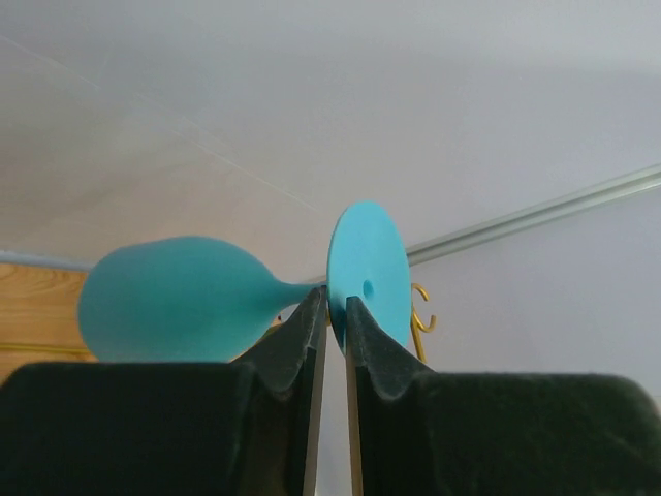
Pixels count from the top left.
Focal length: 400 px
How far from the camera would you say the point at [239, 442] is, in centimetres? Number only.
3.3

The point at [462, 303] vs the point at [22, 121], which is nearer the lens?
point at [22, 121]

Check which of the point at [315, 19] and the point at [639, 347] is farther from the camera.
point at [639, 347]

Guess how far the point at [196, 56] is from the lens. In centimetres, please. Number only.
20.1

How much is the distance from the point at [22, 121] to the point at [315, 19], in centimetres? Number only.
16.5

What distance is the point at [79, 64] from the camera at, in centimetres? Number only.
18.8

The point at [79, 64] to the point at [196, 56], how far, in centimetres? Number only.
5.4

